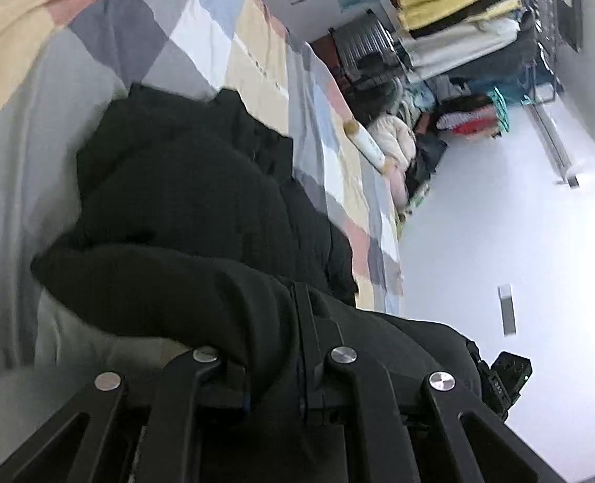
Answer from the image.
Not the pixel distance, the real one: how far is the spot at pixel 472,58 from the spot at pixel 307,40? Measure in metres. approx. 1.44 meters
So how far is the spot at pixel 413,220 from the bed at 336,148? Measure in metres. It may not be in the frame, in which case answer "null". approx. 1.60 meters
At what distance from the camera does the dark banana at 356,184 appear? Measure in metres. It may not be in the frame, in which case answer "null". null
